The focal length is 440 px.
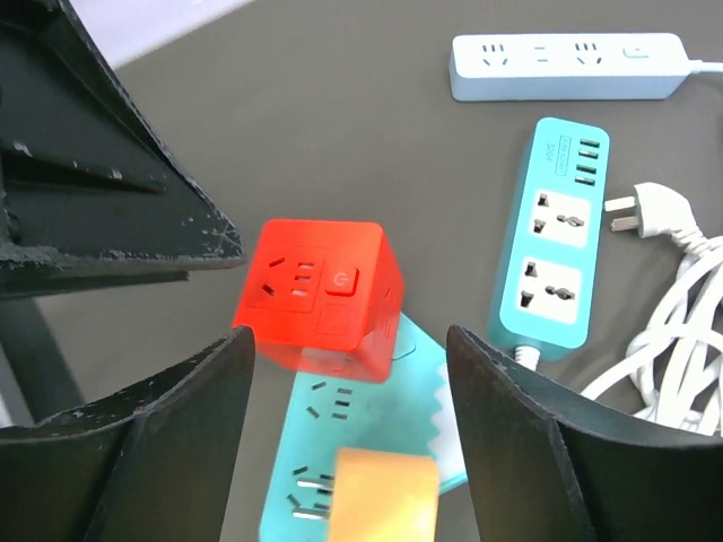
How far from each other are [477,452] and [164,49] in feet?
1.325

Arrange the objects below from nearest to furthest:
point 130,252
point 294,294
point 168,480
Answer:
point 168,480
point 130,252
point 294,294

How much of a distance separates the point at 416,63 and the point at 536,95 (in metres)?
0.098

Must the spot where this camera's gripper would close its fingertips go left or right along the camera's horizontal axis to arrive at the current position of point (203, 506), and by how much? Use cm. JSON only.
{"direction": "left", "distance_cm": 3.2}

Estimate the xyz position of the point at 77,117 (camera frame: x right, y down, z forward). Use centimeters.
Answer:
(-7.0, -3.9, 10.7)

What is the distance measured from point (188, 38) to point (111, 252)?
34.5cm

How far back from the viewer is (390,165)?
32.1 centimetres

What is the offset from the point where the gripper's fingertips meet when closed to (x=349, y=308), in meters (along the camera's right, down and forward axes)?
(-0.001, -0.007, 0.028)

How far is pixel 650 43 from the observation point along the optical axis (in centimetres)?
32.8

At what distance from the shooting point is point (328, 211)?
0.307 metres

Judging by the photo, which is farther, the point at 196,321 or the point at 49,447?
the point at 196,321

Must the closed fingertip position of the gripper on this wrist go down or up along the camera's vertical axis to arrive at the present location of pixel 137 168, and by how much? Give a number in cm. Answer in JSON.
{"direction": "up", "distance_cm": 4.9}

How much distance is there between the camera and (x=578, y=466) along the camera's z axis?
2.42 inches

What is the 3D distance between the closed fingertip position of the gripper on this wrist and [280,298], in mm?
49

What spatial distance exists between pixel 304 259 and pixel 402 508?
10.9 centimetres

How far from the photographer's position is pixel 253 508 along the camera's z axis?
0.237 meters

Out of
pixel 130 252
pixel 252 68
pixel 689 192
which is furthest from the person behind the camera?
pixel 252 68

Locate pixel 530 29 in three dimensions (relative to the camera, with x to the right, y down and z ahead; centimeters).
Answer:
(14.4, -20.9, 37.4)

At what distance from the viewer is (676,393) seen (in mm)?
227

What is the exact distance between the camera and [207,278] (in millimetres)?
289

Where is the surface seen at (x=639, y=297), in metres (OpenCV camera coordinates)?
(0.177, 0.014, 0.279)

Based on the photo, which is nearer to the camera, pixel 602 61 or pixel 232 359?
pixel 232 359

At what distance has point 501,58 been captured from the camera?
1.065 feet

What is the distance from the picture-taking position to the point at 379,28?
377 mm

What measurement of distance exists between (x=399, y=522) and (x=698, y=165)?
1.064 ft

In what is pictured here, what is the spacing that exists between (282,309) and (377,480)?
3.11 inches

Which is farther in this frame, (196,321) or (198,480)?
(196,321)
